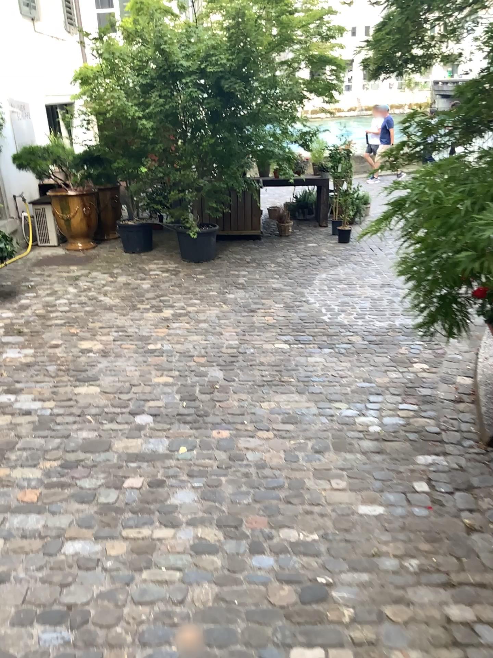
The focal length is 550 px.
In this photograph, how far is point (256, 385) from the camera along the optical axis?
3416mm

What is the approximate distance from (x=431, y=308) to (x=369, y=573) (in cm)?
106

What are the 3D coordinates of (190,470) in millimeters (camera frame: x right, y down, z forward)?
(-262, 702, 2580)

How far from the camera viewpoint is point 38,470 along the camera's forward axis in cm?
257

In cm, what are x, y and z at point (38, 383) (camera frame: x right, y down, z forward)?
(-131, 39, 345)

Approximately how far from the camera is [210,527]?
2.22m

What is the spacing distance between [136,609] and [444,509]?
134cm

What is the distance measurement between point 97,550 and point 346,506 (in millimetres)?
1040

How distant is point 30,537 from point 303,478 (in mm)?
1186

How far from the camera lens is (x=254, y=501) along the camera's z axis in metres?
2.38

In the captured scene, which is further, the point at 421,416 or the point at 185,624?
the point at 421,416

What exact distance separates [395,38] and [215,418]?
207cm

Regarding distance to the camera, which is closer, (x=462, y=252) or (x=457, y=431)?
(x=462, y=252)

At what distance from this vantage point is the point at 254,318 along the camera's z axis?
4.55 meters

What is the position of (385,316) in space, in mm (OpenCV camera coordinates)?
(1179, -48, 4602)

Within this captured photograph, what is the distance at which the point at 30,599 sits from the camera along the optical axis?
6.11 feet

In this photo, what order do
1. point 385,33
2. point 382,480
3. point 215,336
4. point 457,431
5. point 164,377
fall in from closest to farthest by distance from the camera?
point 385,33
point 382,480
point 457,431
point 164,377
point 215,336

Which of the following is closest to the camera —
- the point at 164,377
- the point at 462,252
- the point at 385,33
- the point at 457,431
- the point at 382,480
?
the point at 462,252

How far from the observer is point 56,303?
492 cm

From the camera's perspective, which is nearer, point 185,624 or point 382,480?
point 185,624

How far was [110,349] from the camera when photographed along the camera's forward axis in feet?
12.9

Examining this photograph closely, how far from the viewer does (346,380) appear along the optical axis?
3.49 meters

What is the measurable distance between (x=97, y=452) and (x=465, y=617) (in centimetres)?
175
